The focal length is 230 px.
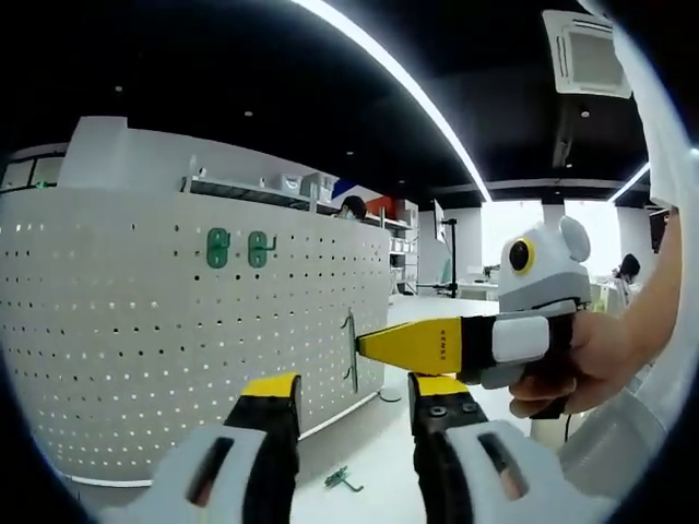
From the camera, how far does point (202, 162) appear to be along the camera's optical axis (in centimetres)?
207.6

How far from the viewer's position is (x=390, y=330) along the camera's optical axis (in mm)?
105

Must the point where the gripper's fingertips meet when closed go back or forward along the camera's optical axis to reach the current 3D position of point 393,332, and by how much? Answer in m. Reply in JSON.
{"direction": "back", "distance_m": 0.020}

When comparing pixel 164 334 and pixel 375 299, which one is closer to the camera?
pixel 164 334

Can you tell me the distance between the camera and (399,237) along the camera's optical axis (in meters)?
4.579

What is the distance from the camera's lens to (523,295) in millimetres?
136

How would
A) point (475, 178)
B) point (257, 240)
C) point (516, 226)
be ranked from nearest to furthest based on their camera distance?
point (257, 240), point (475, 178), point (516, 226)

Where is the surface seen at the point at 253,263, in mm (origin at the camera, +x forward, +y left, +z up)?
(260, 118, 4)

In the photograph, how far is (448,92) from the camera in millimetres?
1883

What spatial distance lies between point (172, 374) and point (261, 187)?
240.0cm

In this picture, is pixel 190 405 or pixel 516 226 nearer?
pixel 190 405

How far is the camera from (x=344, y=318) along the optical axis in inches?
15.22

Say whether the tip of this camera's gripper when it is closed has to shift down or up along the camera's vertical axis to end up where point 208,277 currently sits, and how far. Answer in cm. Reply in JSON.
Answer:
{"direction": "up", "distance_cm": 3.9}

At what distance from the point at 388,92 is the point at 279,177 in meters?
1.591

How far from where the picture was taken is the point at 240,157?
2.442 metres

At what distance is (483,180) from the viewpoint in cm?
384.1

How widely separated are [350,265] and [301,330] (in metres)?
0.137

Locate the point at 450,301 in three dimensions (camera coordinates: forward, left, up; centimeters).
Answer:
(169.9, -77.6, -27.5)

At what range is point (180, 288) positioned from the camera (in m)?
0.192

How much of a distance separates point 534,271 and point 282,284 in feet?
0.908

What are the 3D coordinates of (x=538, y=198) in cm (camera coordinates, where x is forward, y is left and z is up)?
(420.5, -469.2, 172.9)

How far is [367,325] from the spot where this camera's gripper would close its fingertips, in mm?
320

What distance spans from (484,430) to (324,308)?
1.020 ft

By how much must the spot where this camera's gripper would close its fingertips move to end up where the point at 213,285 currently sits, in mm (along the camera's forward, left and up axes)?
(98, 150, 30)

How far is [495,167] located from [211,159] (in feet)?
15.220

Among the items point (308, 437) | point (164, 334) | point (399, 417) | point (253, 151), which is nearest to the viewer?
point (164, 334)

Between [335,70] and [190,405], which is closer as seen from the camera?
[190,405]
